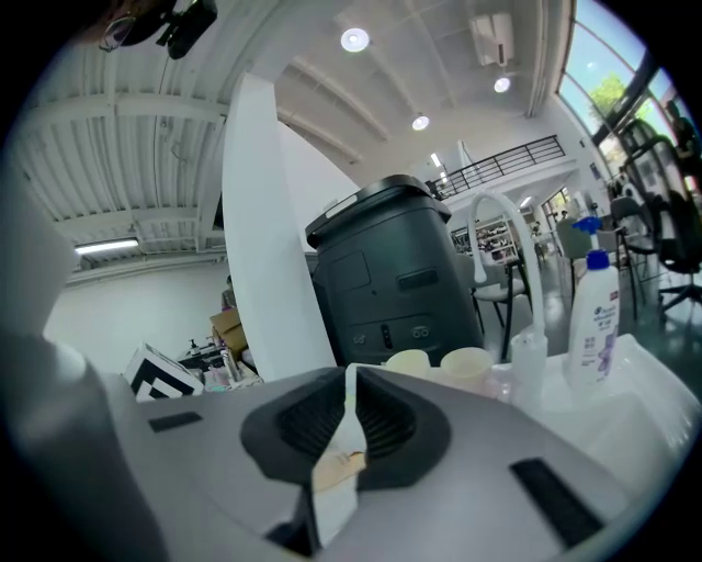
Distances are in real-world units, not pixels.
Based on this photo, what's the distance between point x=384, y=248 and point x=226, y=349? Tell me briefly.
It comes to 81.5 centimetres.
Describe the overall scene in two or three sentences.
A fisheye view shows a gripper in the foreground, close to a white basin with a curved faucet, a couple of pale cups and a pump bottle. A large dark plastic bin stands behind them. The surrounding room is bright and high-ceilinged, with chairs, tall windows and an upper level with a black railing.
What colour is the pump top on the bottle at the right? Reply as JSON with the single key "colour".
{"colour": "blue"}
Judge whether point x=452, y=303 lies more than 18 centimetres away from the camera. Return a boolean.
True
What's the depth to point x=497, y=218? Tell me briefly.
Point x=497, y=218 sits about 378.3 centimetres away.
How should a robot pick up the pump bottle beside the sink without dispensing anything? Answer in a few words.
Grip its body, avoiding the pump.
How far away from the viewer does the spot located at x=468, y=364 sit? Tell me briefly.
Depth: 22.4 centimetres.
